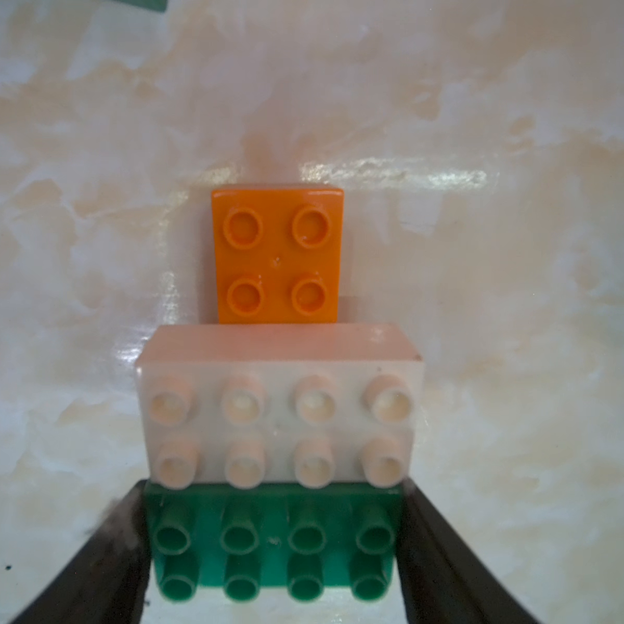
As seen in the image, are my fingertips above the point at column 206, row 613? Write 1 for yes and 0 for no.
1

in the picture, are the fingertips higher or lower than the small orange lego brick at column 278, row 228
lower

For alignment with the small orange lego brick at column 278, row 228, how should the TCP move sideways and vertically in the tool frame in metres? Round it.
0.00 metres to the right, then 0.07 metres up

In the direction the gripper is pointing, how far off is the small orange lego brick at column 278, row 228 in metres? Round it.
0.02 metres

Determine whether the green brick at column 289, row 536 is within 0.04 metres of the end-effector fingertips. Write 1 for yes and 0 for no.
1

